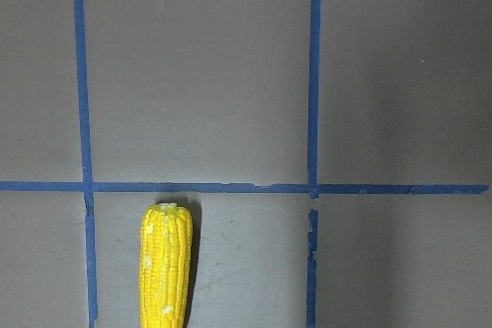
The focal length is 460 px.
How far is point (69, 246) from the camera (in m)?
0.500
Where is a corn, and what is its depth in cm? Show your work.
Location: (168, 226)
Endpoints: (139, 282), (187, 285)
Span in pixels = √((187 - 139)² + (285 - 282)²) = 48 px
True span ≈ 4.7 cm
Depth = focal length · true span / span in pixels = 460 · 4.7 / 48 = 45.0 cm
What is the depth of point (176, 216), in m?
0.457
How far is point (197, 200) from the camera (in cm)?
49.1
